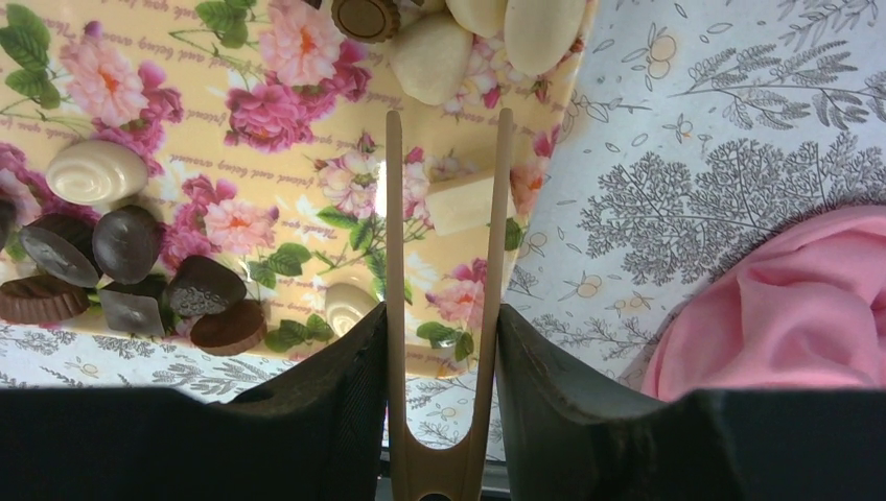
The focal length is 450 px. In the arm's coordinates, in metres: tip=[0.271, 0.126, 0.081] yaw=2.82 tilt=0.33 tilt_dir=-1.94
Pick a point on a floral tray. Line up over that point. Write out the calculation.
Floral tray: at (177, 78)
Going straight down, the gripper lands at: (444, 227)
Gap right in the image ≈ -0.105 m
Gap up in the image ≈ 0.062 m
Image right, in the arm's axes = (cos(yaw), sin(yaw)) = (cos(2.82), sin(2.82)) = (-0.949, 0.316)
Image up, in the arm's axes = (-sin(yaw), cos(yaw)) = (-0.316, -0.949)
Move = gap right × image right + gap up × image up = -0.105 × (-0.949, 0.316) + 0.062 × (-0.316, -0.949) = (0.080, -0.092) m
New position = tip + move = (0.271, 0.126) + (0.080, -0.092) = (0.351, 0.034) m
Distance to move = √(0.080² + (-0.092)²) = 0.122 m
Lined up before the move (within 0.02 m)? 0.122 ≥ 0.02, so no
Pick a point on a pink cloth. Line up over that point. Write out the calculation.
Pink cloth: at (783, 328)
Going straight down, the gripper lands at: (444, 227)
Gap right in the image ≈ 0.154 m
Gap up in the image ≈ -0.042 m
Image right, in the arm's axes = (cos(yaw), sin(yaw)) = (cos(2.82), sin(2.82)) = (-0.949, 0.316)
Image up, in the arm's axes = (-sin(yaw), cos(yaw)) = (-0.316, -0.949)
Move = gap right × image right + gap up × image up = 0.154 × (-0.949, 0.316) + (-0.042) × (-0.316, -0.949) = (-0.133, 0.089) m
New position = tip + move = (0.271, 0.126) + (-0.133, 0.089) = (0.138, 0.215) m
Distance to move = √((-0.133)² + 0.089²) = 0.160 m
Lined up before the move (within 0.02 m)? 0.160 ≥ 0.02, so no
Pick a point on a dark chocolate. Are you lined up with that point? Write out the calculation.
Dark chocolate: at (56, 237)
Going straight down, the gripper lands at: (444, 227)
Gap right in the image ≈ -0.168 m
Gap up in the image ≈ 0.001 m
Image right, in the arm's axes = (cos(yaw), sin(yaw)) = (cos(2.82), sin(2.82)) = (-0.949, 0.316)
Image up, in the arm's axes = (-sin(yaw), cos(yaw)) = (-0.316, -0.949)
Move = gap right × image right + gap up × image up = -0.168 × (-0.949, 0.316) + 0.001 × (-0.316, -0.949) = (0.159, -0.054) m
New position = tip + move = (0.271, 0.126) + (0.159, -0.054) = (0.430, 0.072) m
Distance to move = √(0.159² + (-0.054)²) = 0.168 m
Lined up (within 0.02 m)? 0.168 ≥ 0.02, so no
